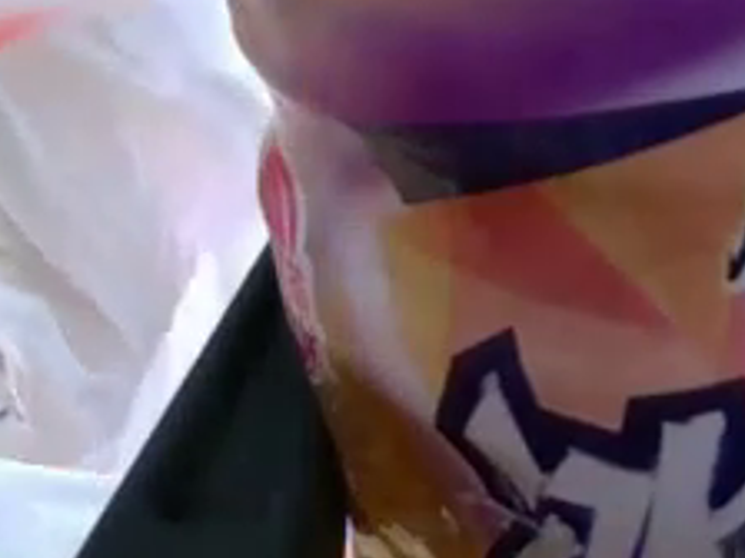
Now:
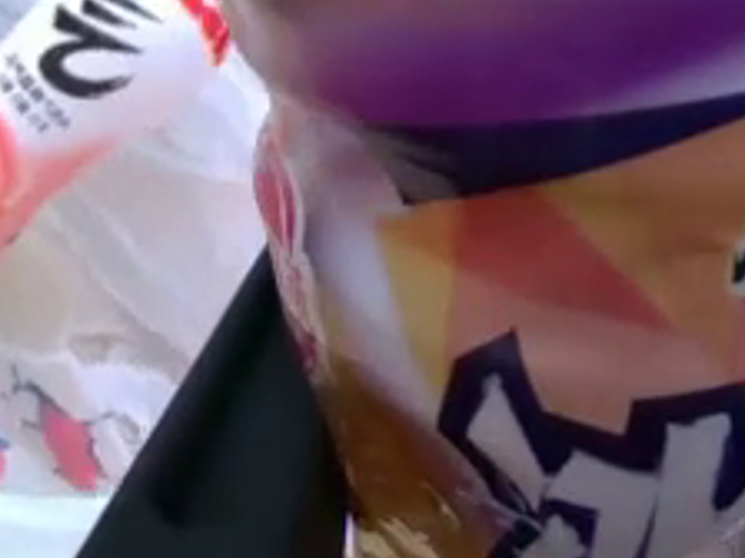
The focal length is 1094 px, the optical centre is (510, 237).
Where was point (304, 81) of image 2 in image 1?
on the gripper
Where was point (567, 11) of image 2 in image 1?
on the gripper
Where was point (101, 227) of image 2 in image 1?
[2, 121]
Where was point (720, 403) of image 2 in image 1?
on the gripper
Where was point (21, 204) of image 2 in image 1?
out of view
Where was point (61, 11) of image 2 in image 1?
out of view
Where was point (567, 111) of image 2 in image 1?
on the gripper
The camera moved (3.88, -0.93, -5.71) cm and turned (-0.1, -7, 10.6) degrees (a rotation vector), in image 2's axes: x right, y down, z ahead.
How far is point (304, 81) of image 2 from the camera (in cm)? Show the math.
In image 1: it moves with the camera, so can't triangulate
Estimated depth: about 6.7 cm
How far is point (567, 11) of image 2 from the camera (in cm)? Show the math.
In image 1: it moves with the camera, so can't triangulate
Estimated depth: about 5.8 cm
